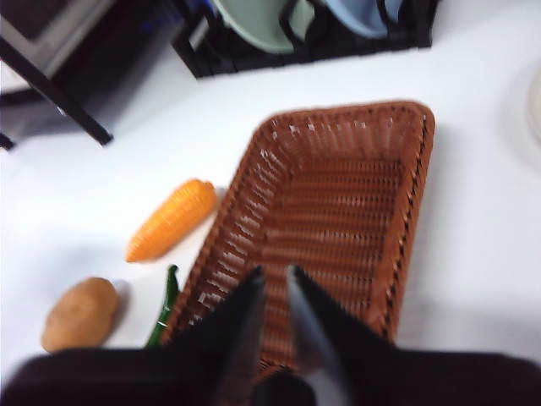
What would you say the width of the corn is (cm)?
around 4.8 centimeters
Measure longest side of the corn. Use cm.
around 13.4 centimeters
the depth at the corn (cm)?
around 44.4 centimeters
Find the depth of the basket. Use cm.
around 39.0 centimeters
